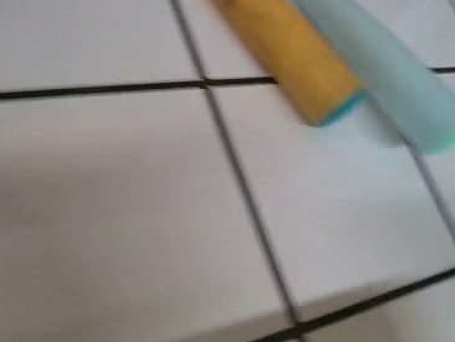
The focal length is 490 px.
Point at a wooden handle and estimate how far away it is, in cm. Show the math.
Location: (310, 70)
Opposite edges: (241, 38), (286, 0)
Size in the image = √((286 - 241)² + (38 - 0)²) = 59 px
Real size ≈ 2.3 cm
Distance from the camera = focal length · real size / size in the image = 490 · 2.3 / 59 = 19.1 cm
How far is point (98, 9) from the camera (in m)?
0.190
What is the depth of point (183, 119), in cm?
18.4
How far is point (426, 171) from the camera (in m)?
0.226
